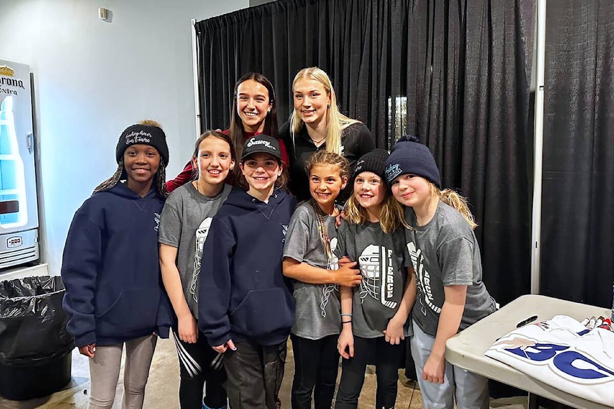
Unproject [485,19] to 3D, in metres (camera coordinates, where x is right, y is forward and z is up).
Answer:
(0.79, 2.01, 0.83)

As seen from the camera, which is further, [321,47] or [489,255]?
[321,47]

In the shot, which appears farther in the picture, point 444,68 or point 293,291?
point 444,68

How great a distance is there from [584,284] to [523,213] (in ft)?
1.24

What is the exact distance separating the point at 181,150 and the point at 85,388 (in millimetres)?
1606

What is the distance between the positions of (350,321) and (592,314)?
30.7 inches

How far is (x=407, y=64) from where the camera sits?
87.2 inches

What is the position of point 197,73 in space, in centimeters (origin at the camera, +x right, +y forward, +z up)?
(-73, 299, 87)

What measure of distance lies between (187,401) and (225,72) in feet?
6.59

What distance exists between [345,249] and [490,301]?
0.52 m

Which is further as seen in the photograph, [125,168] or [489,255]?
[489,255]

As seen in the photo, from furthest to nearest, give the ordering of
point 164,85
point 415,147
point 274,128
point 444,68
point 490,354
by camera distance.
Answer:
point 164,85 → point 444,68 → point 274,128 → point 415,147 → point 490,354

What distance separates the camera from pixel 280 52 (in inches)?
106

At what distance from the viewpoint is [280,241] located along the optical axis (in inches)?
60.7

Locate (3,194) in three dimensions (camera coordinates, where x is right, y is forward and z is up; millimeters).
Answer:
(-2262, 3365, 74)

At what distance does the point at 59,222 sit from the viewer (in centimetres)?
378

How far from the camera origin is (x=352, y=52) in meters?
2.38

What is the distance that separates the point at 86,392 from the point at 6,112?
88.3 inches

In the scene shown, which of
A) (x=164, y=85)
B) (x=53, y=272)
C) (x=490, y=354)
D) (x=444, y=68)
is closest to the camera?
(x=490, y=354)

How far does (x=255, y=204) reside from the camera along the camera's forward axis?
154 cm

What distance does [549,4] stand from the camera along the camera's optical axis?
1866 millimetres

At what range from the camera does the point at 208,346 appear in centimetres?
164

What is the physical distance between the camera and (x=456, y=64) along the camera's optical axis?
210 centimetres
